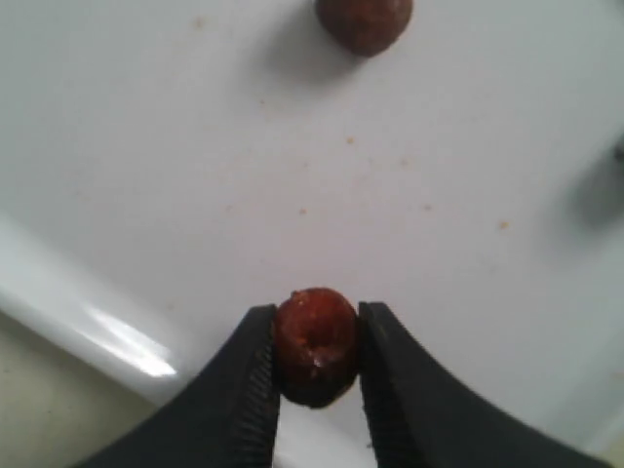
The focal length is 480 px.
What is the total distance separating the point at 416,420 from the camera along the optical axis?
69mm

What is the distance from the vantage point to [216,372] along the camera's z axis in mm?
85

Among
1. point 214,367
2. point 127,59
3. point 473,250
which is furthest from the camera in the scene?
point 473,250

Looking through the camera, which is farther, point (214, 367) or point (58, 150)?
point (58, 150)

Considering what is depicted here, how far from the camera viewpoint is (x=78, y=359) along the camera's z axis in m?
0.147

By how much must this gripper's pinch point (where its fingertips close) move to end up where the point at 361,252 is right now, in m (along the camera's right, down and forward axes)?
(0.014, -0.020, 0.028)

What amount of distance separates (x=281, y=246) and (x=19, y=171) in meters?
0.076

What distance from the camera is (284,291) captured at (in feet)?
0.487

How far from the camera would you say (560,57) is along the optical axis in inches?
5.56

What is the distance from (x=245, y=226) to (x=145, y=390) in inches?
2.25

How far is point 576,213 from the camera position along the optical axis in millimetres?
152

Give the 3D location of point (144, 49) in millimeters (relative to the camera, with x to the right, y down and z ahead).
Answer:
(-45, -44, 130)

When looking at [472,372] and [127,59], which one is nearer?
[127,59]

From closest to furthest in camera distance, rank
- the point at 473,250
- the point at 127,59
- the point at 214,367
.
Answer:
1. the point at 214,367
2. the point at 127,59
3. the point at 473,250

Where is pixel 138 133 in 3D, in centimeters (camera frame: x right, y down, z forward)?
(-4.8, -2.2, 13.5)

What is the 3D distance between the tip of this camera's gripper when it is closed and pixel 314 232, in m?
0.036

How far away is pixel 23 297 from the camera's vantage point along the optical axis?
135 mm

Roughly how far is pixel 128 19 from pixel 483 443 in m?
0.126

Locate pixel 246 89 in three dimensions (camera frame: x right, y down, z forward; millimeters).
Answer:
(-18, -35, 135)

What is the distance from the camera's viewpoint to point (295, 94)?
136 mm

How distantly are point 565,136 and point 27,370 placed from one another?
6.95 inches

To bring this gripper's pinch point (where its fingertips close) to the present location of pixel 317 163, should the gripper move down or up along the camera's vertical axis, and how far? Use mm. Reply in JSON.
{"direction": "up", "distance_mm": 46}

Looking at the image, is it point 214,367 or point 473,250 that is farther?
point 473,250

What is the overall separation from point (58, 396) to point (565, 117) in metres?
0.175

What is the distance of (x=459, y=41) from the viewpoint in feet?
0.451

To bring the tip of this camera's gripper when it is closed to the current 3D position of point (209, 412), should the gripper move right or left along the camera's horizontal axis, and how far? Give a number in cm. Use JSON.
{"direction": "left", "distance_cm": 1.7}

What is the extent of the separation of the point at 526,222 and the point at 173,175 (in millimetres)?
108
